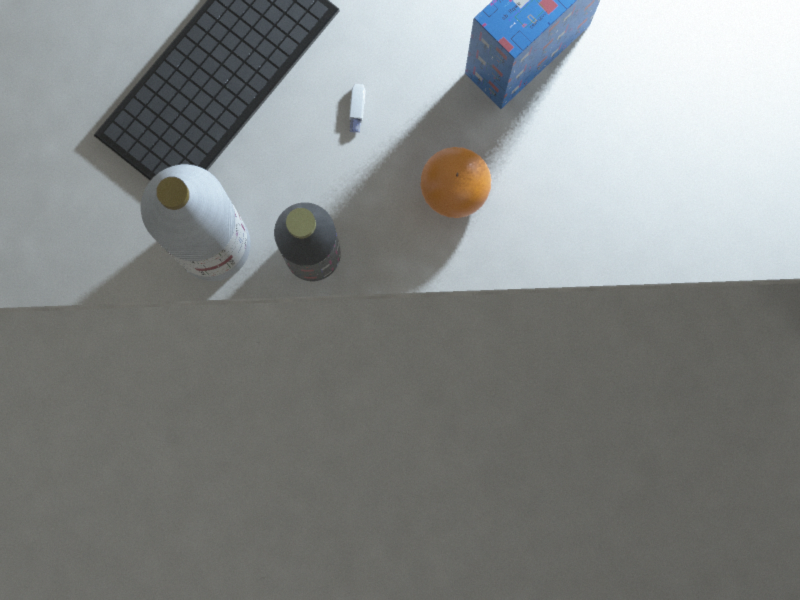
| estimated depth of the plug at pixel x=356, y=107 | 6ft |
| estimated depth of the keyboard at pixel x=212, y=81 | 6ft |
| estimated depth of the bottle at pixel x=308, y=241 | 5ft |
| estimated depth of point x=587, y=22 | 6ft |
| estimated depth of point x=513, y=35 | 5ft |
| estimated depth of point x=291, y=334 | 8ft |
| depth reading for point x=193, y=18 | 6ft |
| camera range to point x=487, y=195 | 5ft |
